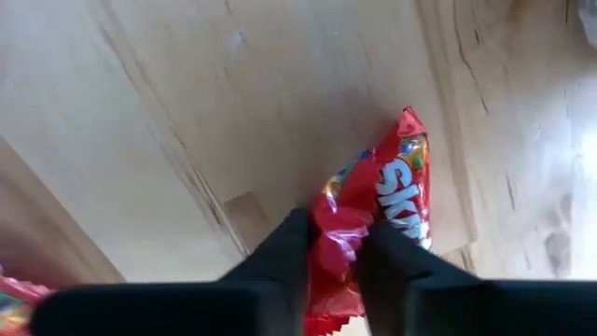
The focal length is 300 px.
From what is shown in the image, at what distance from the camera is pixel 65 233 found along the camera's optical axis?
9.6 cm

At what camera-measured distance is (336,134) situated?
0.319 ft

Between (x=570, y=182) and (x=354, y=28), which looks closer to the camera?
(x=354, y=28)

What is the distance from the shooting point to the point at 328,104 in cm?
9.3

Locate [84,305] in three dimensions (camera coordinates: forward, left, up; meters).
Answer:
(0.035, 0.025, -0.016)

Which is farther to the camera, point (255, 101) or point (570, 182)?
point (570, 182)

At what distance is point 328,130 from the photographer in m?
0.096

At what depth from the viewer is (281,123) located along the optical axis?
3.68 inches

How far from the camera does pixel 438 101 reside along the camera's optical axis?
0.323 ft

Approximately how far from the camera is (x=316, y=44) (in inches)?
3.39

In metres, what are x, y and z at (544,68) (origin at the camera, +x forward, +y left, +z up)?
(0.100, -0.080, 0.033)

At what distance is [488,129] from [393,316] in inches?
2.92

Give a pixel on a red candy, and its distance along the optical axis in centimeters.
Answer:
[392,201], 8.9 centimeters

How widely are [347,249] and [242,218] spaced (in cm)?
3.9

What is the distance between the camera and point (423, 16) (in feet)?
0.288

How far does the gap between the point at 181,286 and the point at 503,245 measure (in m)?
0.137

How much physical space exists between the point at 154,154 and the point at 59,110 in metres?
0.026
